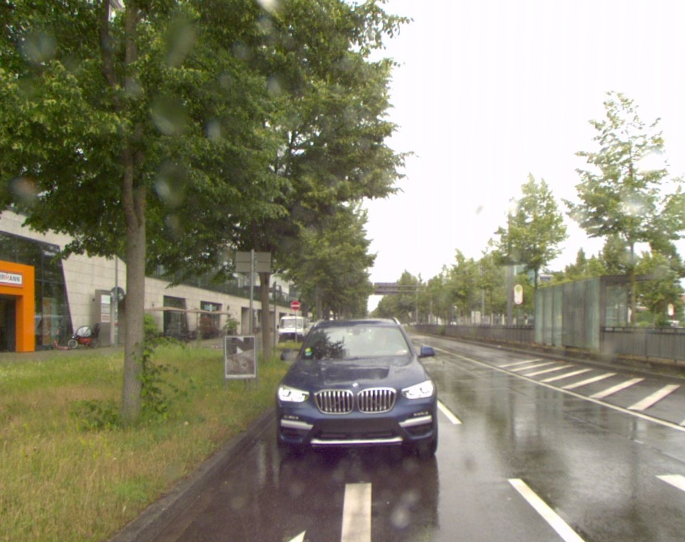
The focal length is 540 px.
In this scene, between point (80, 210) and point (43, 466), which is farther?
point (80, 210)

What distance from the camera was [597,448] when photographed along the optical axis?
6.58 m

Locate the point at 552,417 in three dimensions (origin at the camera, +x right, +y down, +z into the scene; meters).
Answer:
(3.67, 2.55, 8.85)

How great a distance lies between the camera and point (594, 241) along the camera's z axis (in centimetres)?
1667

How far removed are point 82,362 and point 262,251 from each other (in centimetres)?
615

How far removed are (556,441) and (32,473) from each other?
6.31 meters

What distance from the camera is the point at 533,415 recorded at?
9.09 meters

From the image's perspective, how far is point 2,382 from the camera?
11.0 metres

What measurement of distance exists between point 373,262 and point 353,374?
30260 millimetres

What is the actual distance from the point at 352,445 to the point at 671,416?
6.62m

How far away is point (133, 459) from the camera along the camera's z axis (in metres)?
5.73

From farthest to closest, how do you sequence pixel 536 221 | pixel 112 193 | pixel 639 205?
pixel 536 221 → pixel 639 205 → pixel 112 193

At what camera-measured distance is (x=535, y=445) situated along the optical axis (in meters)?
6.99

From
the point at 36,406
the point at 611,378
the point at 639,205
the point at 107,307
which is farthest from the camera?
the point at 107,307

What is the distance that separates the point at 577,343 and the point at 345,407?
17194mm

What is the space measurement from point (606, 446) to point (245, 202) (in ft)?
22.9

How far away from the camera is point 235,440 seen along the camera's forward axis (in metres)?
7.00

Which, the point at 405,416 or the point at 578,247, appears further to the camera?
the point at 578,247

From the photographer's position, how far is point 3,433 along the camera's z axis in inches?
280

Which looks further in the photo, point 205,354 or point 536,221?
point 536,221

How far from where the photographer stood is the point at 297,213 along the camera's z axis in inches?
684

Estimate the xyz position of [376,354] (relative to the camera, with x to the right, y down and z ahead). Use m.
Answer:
(0.54, 1.26, 7.86)

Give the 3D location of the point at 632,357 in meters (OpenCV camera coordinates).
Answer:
(8.89, 2.65, 15.66)
